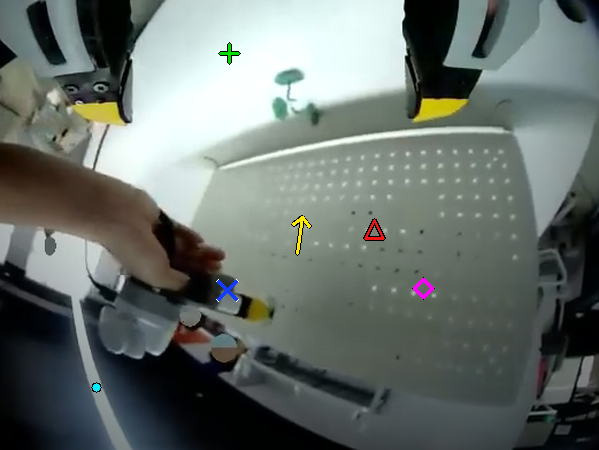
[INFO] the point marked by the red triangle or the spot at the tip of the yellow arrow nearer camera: point marked by the red triangle
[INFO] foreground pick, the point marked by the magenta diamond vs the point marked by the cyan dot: point marked by the magenta diamond
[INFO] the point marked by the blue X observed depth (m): 0.236
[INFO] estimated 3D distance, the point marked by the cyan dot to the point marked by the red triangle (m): 2.880
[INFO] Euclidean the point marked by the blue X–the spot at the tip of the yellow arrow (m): 0.201
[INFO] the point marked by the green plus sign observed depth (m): 0.292
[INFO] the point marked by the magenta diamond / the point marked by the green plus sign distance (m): 0.414
